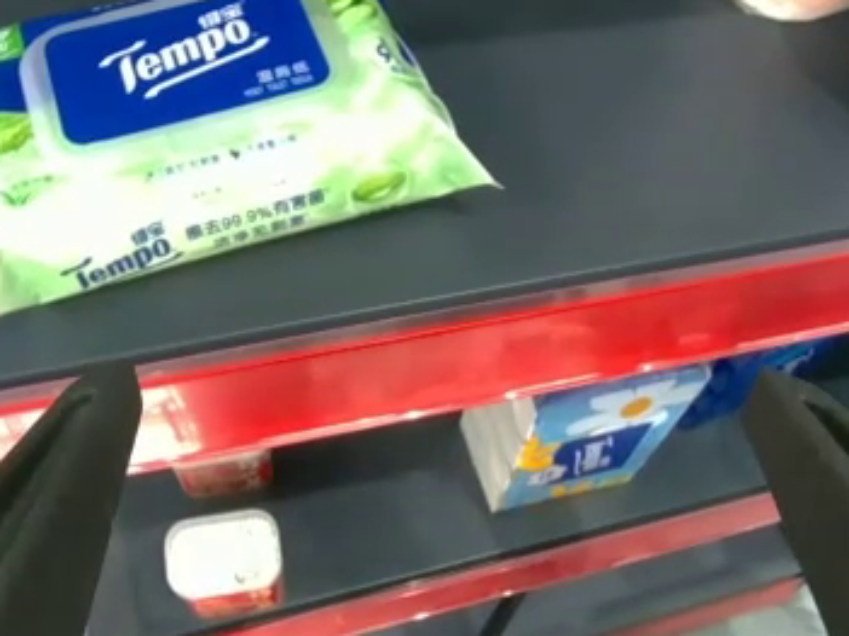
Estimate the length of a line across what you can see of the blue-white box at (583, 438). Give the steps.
Physical size ~ 17.4 cm
Edge pixels: (474, 462), (678, 418)
Size in the image = sqrt((678 - 474)**2 + (462 - 418)**2) = 209 px
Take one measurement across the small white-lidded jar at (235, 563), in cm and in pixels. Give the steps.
Physical size ~ 8.6 cm
Edge pixels: (166, 573), (281, 557)
Size in the image = sqrt((281 - 166)**2 + (573 - 557)**2) = 116 px
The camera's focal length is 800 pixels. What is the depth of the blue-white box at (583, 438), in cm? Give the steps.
Depth = focal length * physical size / size in the image = 800 * 17.4 / 209 = 66.6 cm
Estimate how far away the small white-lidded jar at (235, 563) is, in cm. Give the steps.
Depth = focal length * physical size / size in the image = 800 * 8.6 / 116 = 59.3 cm
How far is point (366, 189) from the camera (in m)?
0.30
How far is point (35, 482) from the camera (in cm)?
9.9
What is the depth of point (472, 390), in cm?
32.8
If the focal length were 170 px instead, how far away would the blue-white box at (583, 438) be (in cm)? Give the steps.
Depth = focal length * physical size / size in the image = 170 * 17.4 / 209 = 14.2 cm
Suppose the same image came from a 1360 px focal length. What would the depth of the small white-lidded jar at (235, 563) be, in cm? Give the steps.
Depth = focal length * physical size / size in the image = 1360 * 8.6 / 116 = 100.8 cm
